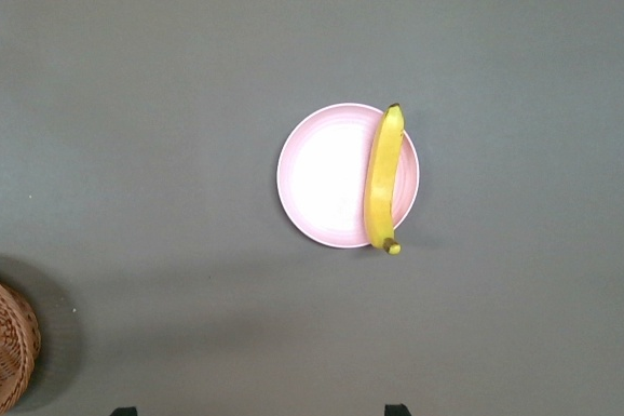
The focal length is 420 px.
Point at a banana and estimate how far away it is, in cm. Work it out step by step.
Pixel: (387, 146)
Opposite edges: (382, 248), (384, 112)
Span in pixels = √((384 - 382)² + (248 - 112)²) = 136 px
Physical span ≈ 17.6 cm
Distance = focal length × physical span / span in pixels = 420 × 17.6 / 136 = 54.4 cm
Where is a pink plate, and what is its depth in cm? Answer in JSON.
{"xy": [324, 157], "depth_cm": 58.9}
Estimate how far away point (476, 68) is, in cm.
57.5
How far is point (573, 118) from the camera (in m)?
0.58
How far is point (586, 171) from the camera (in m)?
0.59
